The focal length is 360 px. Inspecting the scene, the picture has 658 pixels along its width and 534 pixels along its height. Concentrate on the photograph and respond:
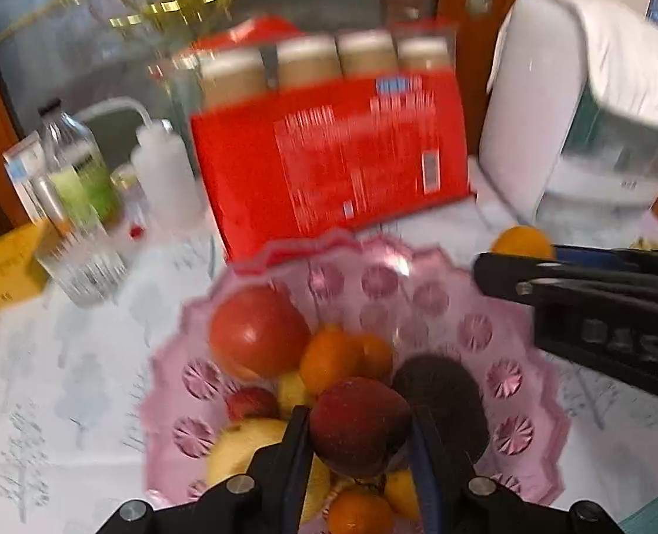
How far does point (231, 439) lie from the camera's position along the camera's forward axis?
0.573 ft

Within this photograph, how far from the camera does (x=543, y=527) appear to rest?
52mm

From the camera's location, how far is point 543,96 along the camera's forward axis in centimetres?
28.9

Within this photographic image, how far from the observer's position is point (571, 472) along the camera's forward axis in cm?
21.0

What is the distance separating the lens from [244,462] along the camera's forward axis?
0.166 metres

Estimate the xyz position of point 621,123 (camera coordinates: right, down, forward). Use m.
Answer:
(0.304, -0.174, 0.272)

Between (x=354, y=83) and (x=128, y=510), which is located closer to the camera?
(x=128, y=510)

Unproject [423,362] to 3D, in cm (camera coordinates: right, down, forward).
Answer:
(6.1, 6.1, 22.2)

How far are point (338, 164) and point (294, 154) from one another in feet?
0.141

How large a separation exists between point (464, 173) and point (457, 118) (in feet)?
0.227

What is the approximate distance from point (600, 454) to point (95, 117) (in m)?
0.640

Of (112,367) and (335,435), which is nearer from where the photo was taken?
(335,435)

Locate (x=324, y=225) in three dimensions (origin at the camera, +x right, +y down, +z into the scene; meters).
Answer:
(-0.004, -0.040, 0.342)

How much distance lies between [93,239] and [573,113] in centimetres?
47.7

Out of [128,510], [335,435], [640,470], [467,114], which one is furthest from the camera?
[467,114]

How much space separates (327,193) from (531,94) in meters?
0.242

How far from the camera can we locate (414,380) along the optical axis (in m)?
0.216

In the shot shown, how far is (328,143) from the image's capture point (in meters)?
0.310

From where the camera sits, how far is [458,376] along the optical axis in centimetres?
21.0

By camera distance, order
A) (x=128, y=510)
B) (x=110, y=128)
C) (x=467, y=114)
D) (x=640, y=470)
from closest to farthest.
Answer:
1. (x=128, y=510)
2. (x=640, y=470)
3. (x=110, y=128)
4. (x=467, y=114)

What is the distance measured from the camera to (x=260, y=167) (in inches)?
11.76

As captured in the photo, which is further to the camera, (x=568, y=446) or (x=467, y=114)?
(x=467, y=114)

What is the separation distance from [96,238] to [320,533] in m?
0.335
